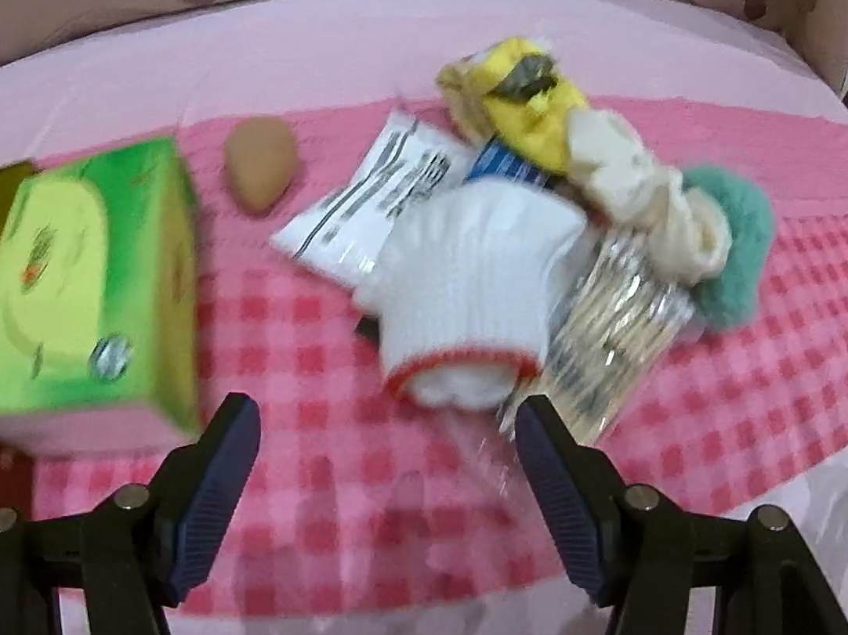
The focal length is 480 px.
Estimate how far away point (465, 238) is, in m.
0.169
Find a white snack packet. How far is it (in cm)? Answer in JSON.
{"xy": [414, 159], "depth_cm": 25.7}
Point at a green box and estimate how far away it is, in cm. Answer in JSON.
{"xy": [82, 346], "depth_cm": 13.9}
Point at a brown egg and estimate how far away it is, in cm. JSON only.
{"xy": [261, 148], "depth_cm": 24.0}
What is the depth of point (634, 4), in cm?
42.6
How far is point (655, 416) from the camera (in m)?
0.185
